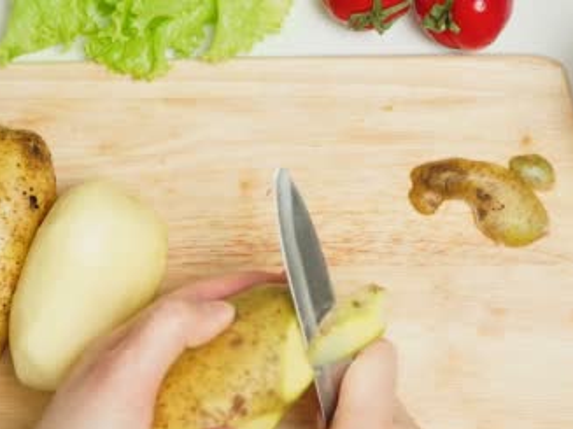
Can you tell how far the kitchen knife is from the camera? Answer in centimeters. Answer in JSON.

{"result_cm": 48.9}

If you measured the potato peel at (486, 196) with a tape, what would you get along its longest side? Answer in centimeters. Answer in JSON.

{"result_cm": 5.6}

